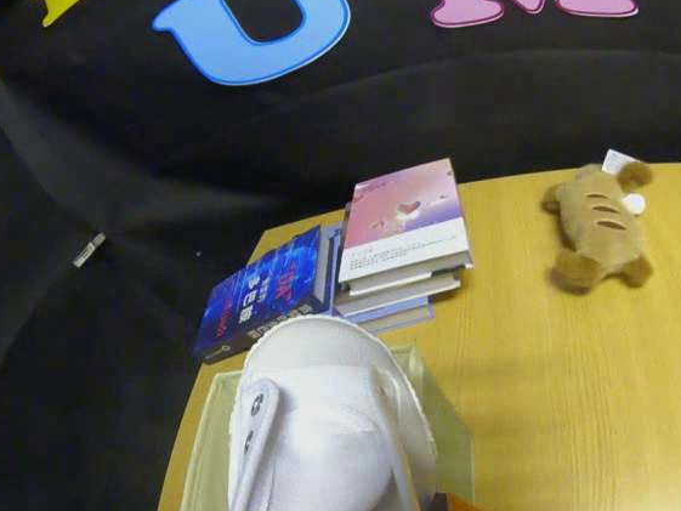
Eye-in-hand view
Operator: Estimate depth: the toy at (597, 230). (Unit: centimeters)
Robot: Roughly 39.2cm
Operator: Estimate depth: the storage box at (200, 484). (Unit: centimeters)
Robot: Roughly 24.2cm
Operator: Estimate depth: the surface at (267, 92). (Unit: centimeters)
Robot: Roughly 66.8cm
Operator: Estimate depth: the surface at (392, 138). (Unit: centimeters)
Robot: Roughly 70.2cm
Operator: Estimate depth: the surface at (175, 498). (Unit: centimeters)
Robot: Roughly 46.6cm
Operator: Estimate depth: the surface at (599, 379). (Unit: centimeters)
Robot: Roughly 31.5cm
